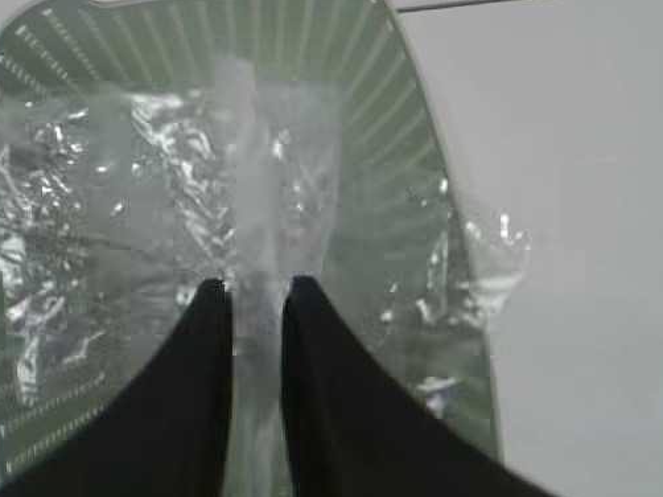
Query: Does the extended centerline of the gripper come within 4 centimetres of the basket at [33, 54]?
A) No
B) Yes
Result: A
Query: How far are the gripper fingertips from the sheet at [139, 200]?
A) 38 centimetres
B) 16 centimetres
C) 25 centimetres
Result: B
Query: Is the gripper going to be short of the basket at [33, 54] even after moving 9 centimetres in the direction it points?
A) No
B) Yes
Result: B
